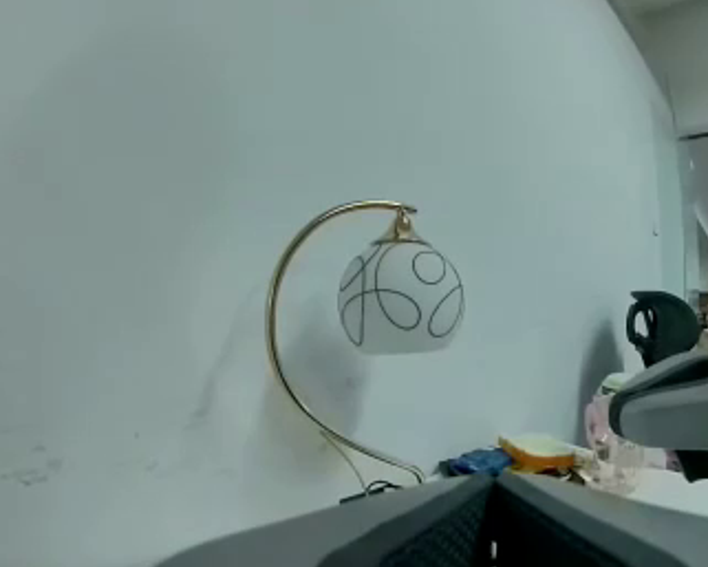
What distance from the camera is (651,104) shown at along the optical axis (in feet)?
3.940

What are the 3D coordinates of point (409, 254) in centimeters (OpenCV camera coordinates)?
(5.2, -2.8, 32.4)

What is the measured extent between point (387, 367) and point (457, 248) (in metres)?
0.246

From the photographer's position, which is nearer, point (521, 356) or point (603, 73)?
point (521, 356)

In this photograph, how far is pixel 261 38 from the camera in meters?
0.442

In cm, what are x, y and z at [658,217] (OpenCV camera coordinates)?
(141.7, -36.3, 113.8)

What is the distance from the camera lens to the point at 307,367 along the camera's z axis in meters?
0.453

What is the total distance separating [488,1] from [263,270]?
0.805m

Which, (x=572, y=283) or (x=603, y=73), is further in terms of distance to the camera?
(x=603, y=73)

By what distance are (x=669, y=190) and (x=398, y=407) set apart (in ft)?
6.199

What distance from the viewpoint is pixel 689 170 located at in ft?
4.650

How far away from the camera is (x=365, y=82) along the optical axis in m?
0.510

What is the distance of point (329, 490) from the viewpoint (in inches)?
17.37

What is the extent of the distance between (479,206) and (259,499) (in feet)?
1.959

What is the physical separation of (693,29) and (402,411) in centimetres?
327.0

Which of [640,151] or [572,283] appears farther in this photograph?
[640,151]

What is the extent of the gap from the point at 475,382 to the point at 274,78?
0.594m

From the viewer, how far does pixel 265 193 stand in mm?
446

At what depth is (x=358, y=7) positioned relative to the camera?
504 millimetres

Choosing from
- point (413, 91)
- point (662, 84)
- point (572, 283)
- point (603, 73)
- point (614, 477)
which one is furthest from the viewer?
point (662, 84)

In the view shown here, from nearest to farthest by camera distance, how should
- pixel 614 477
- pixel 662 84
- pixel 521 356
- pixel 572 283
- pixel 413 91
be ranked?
1. pixel 614 477
2. pixel 413 91
3. pixel 521 356
4. pixel 572 283
5. pixel 662 84

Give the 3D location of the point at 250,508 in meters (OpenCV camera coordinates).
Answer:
(-0.149, 0.275, 0.393)

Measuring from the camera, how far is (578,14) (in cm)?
85.6
